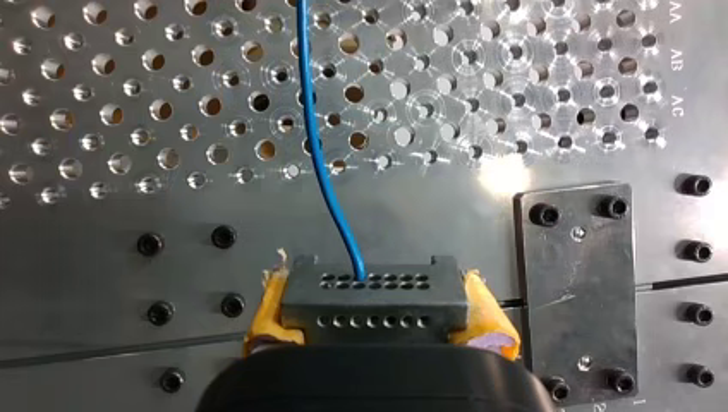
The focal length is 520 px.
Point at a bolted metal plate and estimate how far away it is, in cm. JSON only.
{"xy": [579, 287], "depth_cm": 23.4}
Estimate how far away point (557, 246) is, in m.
0.23
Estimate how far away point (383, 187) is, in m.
0.23
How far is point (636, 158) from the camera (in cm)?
23.3
